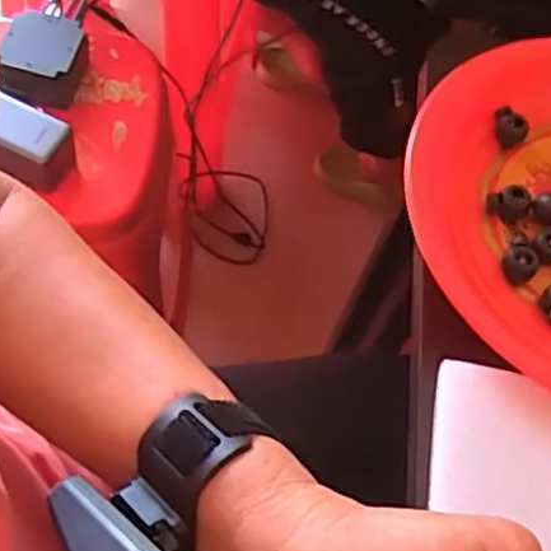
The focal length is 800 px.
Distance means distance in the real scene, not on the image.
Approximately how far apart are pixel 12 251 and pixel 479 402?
0.741ft

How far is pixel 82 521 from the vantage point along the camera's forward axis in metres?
0.30

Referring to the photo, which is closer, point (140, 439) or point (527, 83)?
point (140, 439)

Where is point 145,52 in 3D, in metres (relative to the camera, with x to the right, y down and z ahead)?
(-0.142, -0.240, 0.868)

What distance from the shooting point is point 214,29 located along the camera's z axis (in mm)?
973

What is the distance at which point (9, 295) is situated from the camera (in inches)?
13.93

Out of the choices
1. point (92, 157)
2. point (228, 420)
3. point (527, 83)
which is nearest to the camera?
point (228, 420)

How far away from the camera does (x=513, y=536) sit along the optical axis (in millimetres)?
266

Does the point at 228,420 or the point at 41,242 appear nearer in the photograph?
the point at 228,420

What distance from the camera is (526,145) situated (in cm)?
45.6

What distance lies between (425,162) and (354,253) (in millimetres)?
840

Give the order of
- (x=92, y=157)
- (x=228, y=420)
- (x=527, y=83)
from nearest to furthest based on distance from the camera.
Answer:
(x=228, y=420) < (x=527, y=83) < (x=92, y=157)

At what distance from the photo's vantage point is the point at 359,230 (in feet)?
4.17

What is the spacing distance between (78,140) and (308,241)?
0.53 metres

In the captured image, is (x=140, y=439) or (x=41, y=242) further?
(x=41, y=242)

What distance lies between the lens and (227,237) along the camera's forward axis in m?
1.25

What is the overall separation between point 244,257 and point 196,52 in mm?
359

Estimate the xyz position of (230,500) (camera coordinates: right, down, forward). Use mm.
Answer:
(-16, 81, 285)

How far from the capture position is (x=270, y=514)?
0.915 feet

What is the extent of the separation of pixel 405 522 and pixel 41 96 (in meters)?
0.64

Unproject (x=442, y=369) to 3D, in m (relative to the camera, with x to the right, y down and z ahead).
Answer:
(0.077, 0.044, 0.376)

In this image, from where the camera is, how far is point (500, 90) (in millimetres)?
458
